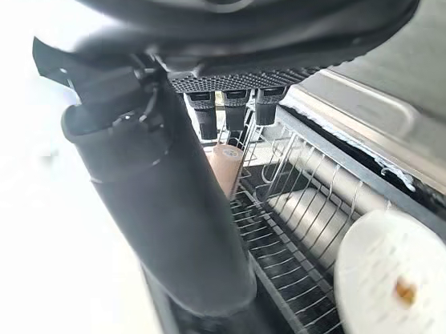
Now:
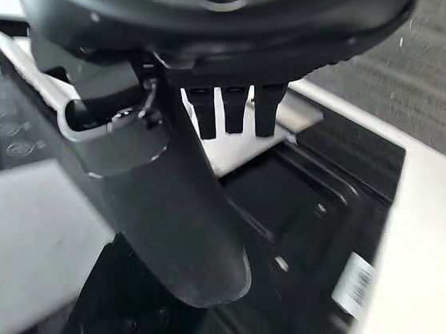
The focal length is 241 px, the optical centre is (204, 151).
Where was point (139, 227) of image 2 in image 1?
on the gripper
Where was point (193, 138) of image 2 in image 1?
on the gripper
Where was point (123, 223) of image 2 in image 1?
on the gripper
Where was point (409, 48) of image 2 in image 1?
out of view
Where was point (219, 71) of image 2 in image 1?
on the gripper
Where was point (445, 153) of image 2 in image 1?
out of view
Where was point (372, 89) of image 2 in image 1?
out of view
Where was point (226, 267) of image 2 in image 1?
on the gripper
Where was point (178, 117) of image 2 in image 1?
on the gripper
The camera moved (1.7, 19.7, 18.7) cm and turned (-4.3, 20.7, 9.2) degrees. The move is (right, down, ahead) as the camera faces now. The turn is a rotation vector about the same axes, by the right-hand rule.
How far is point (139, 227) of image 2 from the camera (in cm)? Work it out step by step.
In image 1: it moves with the camera, so can't triangulate
Depth: about 6.5 cm
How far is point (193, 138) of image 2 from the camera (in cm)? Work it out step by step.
In image 1: it moves with the camera, so can't triangulate
Depth: about 7.0 cm
